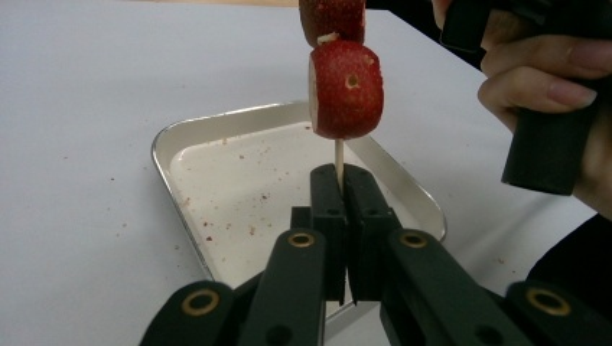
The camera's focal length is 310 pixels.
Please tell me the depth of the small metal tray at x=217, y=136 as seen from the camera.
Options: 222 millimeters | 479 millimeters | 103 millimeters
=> 222 millimeters
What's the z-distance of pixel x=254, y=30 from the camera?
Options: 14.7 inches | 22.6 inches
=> 14.7 inches
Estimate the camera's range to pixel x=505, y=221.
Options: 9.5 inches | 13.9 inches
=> 9.5 inches
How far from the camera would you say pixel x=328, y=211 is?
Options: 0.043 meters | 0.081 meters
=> 0.081 meters
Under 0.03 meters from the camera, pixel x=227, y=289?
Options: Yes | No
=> No
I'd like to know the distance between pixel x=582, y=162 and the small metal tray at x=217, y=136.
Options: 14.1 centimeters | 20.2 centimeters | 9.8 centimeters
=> 20.2 centimeters
